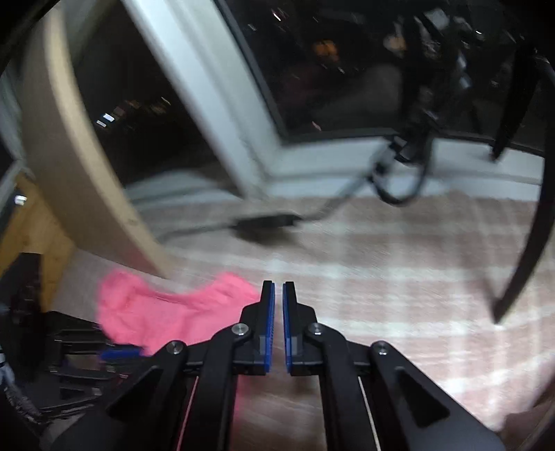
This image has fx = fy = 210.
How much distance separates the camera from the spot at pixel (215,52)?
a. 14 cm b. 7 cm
a
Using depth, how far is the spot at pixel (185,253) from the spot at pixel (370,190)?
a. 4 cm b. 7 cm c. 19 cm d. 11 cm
c
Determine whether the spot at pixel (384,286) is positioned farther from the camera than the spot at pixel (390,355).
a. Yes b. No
a
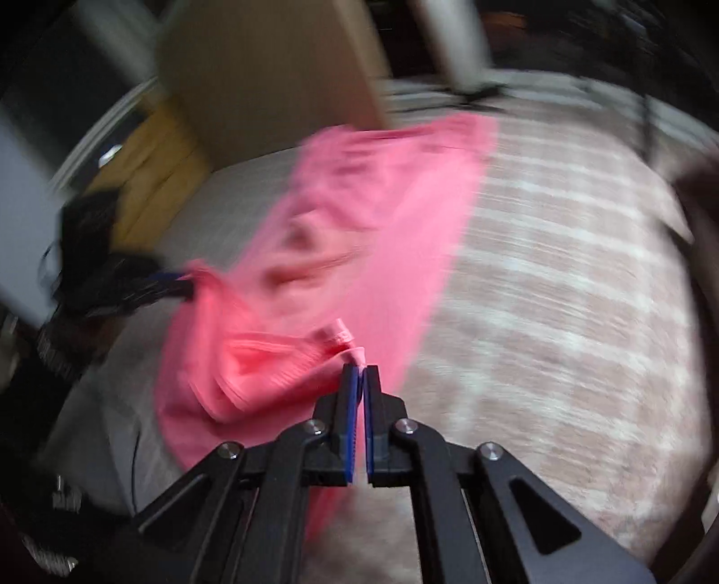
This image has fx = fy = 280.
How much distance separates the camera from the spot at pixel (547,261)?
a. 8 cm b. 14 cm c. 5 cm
b
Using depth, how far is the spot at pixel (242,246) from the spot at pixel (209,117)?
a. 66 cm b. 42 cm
b
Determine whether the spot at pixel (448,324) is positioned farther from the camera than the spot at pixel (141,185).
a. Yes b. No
b
